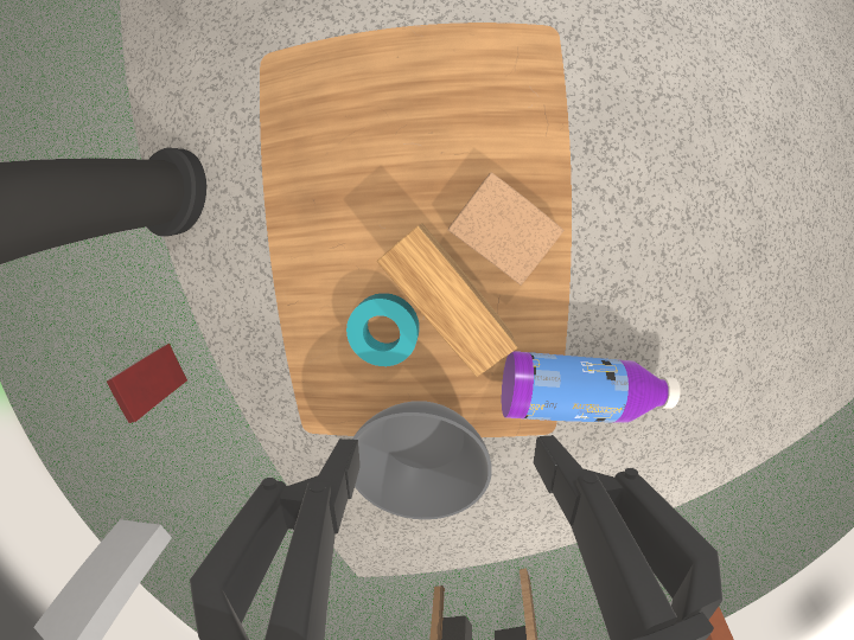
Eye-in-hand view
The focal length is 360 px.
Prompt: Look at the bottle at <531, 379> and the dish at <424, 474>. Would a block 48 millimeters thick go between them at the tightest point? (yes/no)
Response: No

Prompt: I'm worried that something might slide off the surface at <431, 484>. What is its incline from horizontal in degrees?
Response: Approx. 62°

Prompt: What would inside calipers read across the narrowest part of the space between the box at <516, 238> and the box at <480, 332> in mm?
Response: Approx. 13 millimeters

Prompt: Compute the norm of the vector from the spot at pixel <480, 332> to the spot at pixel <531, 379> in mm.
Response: Approx. 55 millimeters

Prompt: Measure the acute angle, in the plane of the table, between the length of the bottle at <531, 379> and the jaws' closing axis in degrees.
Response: Approx. 4°

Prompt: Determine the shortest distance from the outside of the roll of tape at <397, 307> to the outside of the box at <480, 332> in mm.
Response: Approx. 13 millimeters

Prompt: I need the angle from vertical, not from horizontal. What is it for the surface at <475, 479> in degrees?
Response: Approx. 18°

